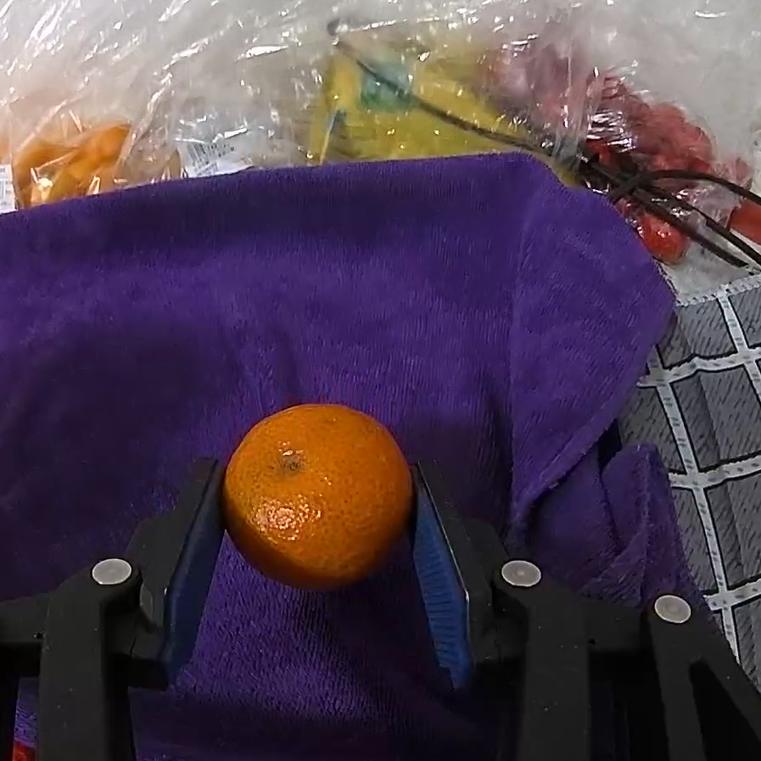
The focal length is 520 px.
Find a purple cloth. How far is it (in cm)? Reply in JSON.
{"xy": [86, 347], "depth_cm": 20.3}
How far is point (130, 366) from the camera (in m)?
0.191
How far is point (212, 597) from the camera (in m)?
0.129
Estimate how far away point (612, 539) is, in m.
0.091
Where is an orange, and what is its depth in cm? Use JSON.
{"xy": [317, 496], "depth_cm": 9.7}
